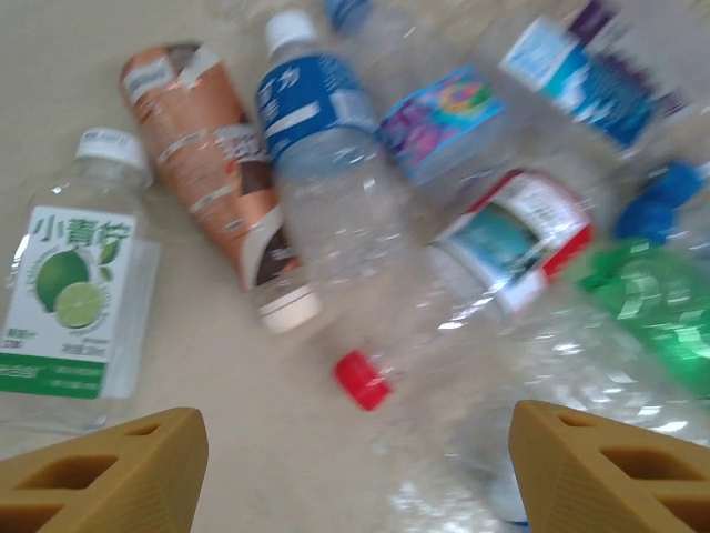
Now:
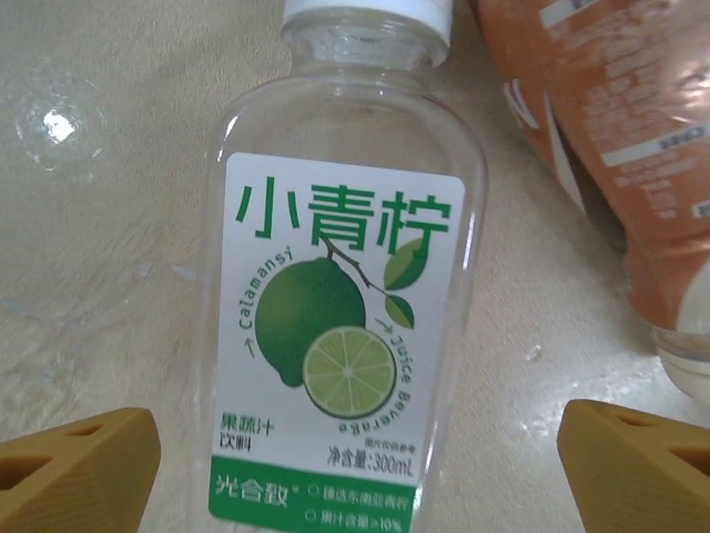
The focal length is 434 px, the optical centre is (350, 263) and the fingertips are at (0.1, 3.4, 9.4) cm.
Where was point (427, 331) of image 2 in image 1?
[117, 282]
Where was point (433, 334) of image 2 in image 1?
[119, 284]
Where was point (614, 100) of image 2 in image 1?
[182, 187]
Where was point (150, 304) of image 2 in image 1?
out of view
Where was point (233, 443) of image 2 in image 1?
[13, 345]
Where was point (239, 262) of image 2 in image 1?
[32, 252]
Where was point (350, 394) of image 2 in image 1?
[78, 315]
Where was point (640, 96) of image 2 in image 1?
[188, 185]
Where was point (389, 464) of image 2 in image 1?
[94, 351]
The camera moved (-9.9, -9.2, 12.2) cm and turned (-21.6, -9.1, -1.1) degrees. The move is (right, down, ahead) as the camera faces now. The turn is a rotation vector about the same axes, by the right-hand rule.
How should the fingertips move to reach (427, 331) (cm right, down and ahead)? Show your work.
In image 1: (117, 282)
Lens distortion: small
Without the rotation = (117, 282) rotated by (21.6, 9.1, 1.1) degrees = (191, 113)
Shift in x = 191 - 427 = -236 px
Pixels from centre = 191 - 350 = -159 px
Depth = (focal length * move right - pixels from centre * move ahead) / shift = (434 * (-9.9) - (-159) * 12.2) / (-236) = (-4296.6 - (-1939.8)) / (-236) = -2356.8 / (-236) = 10.0 cm
Right of the camera = (x - centre x) * depth / focal length = (427 - 350) * 10.0 / 434 = 1.8 cm
Down from the camera = (y - centre y) * depth / focal length = (331 - 263) * 10.0 / 434 = 1.6 cm
Offset = (right, down, depth) - fingertips = (1.8, 1.6, 10.0) - (0.1, 3.4, 9.4) = (1.7, -1.8, 0.6) cm
Is that point where the fingertips would close? maybe
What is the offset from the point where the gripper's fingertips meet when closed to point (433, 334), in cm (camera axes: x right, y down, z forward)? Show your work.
In image 1: (119, 284)
Lens distortion: small
Without the rotation = (119, 284) rotated by (21.6, 9.1, 1.1) degrees = (193, 115)
Shift in x = 193 - 433 = -240 px
Pixels from centre = 193 - 350 = -157 px
Depth = (focal length * move right - pixels from centre * move ahead) / shift = (434 * (-9.9) - (-157) * 12.2) / (-240) = (-4296.6 - (-1915.4)) / (-240) = -2381.2 / (-240) = 9.9 cm
Right of the camera = (x - centre x) * depth / focal length = (433 - 350) * 9.9 / 434 = 1.9 cm
Down from the camera = (y - centre y) * depth / focal length = (334 - 263) * 9.9 / 434 = 1.6 cm
Offset = (right, down, depth) - fingertips = (1.9, 1.6, 9.9) - (0.1, 3.4, 9.4) = (1.8, -1.8, 0.5) cm
Is that point where the fingertips would close? maybe
